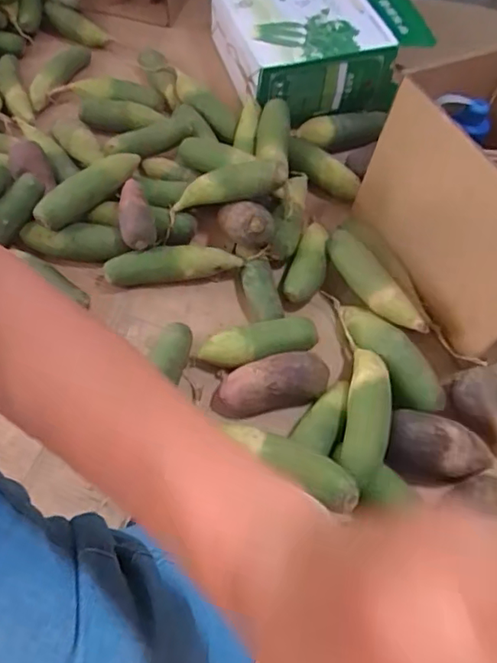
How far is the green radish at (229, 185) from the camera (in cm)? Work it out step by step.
Edge pixels: (180, 196), (287, 173)
True span ≈ 17.6 cm
Span in pixels = √((287 − 180)² + (196 − 173)²) = 109 px
Focal length ≈ 550 px
Distance = focal length × true span ÷ span in pixels = 550 × 17.6 ÷ 109 = 88.8 cm
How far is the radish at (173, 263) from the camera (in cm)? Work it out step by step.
Edge pixels: (103, 275), (242, 259)
True span ≈ 22.5 cm
Span in pixels = √((242 − 103)² + (275 − 259)²) = 140 px
Distance = focal length × true span ÷ span in pixels = 550 × 22.5 ÷ 140 = 88.4 cm
